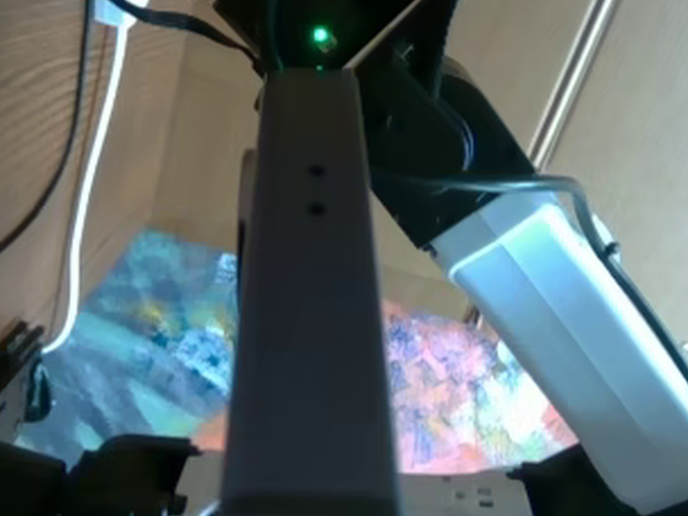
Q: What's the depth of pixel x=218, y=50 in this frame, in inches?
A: 33.8in
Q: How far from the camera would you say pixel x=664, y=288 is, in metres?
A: 0.965m
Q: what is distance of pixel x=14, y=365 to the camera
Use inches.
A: 19.9in
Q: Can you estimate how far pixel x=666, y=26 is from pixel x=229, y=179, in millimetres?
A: 520mm
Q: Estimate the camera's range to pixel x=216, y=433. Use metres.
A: 1.101m
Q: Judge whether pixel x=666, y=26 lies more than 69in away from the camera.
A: no
